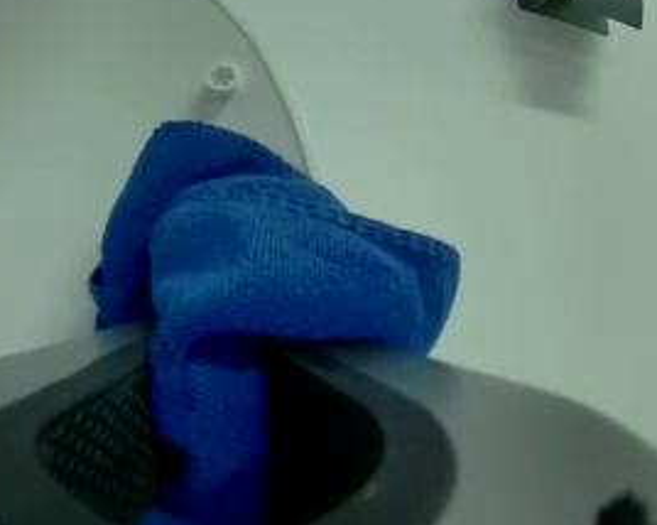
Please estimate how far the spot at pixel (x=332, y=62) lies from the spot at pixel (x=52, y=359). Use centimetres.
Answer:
approximately 44 cm
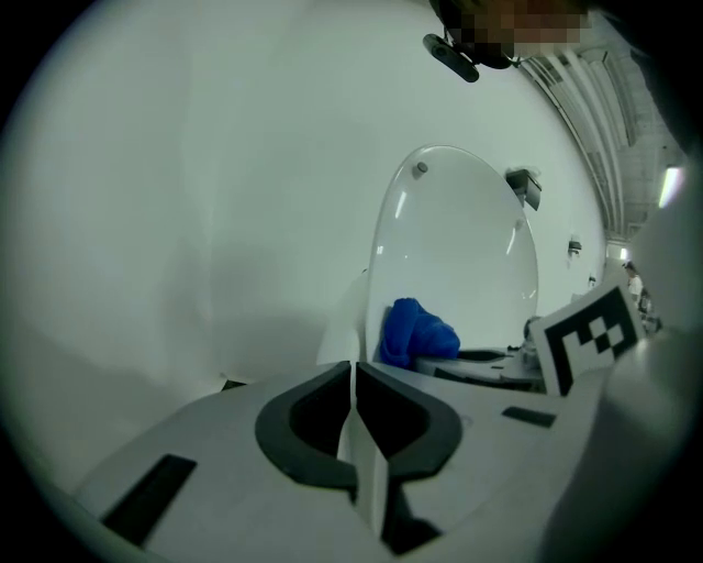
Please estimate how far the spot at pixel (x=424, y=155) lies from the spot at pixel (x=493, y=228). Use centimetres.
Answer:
approximately 17 cm
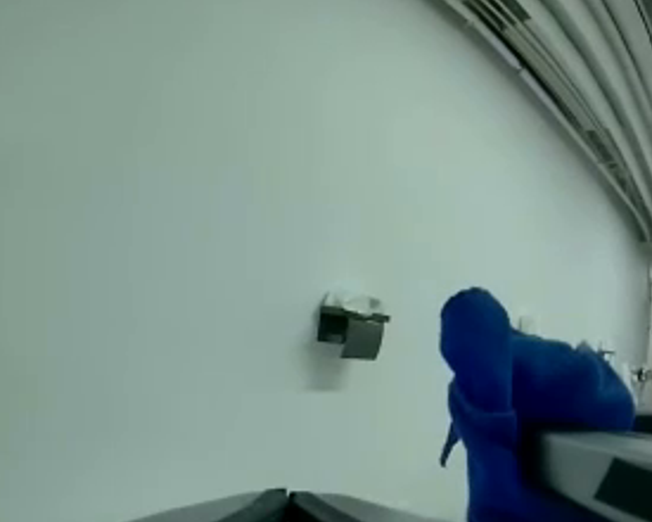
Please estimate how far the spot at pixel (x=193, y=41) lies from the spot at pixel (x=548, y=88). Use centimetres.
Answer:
approximately 213 cm
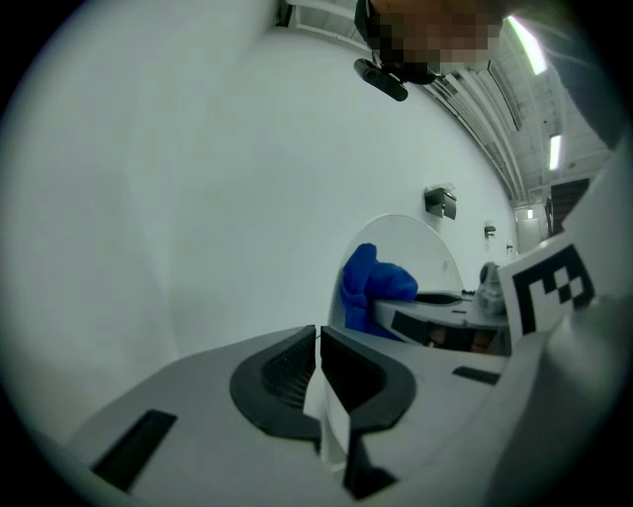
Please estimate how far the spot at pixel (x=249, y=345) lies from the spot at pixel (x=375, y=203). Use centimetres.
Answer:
approximately 60 cm
